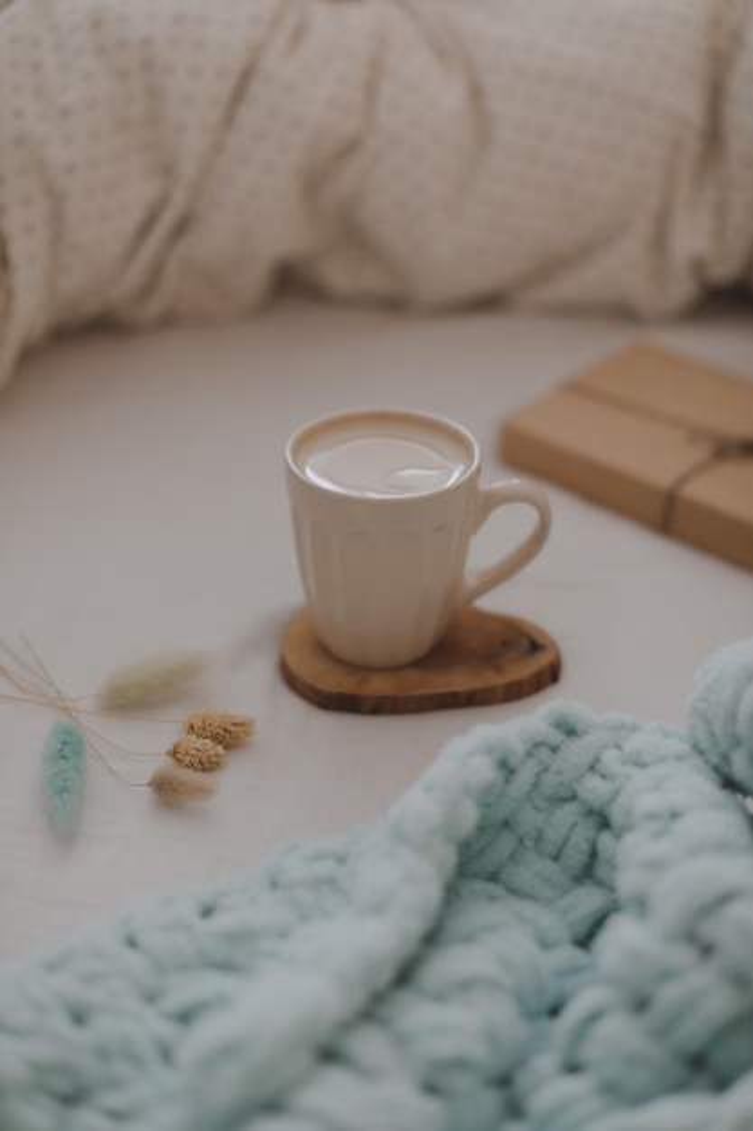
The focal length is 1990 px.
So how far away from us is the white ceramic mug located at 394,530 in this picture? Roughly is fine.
Somewhere near 34 in.
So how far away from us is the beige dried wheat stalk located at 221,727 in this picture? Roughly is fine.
Somewhere near 34 in.
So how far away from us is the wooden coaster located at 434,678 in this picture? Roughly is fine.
Somewhere near 36 in.
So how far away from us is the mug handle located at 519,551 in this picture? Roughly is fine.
Somewhere near 37 in.
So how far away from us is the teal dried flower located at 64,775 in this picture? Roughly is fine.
Somewhere near 33 in.
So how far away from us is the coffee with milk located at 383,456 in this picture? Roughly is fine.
Somewhere near 36 in.
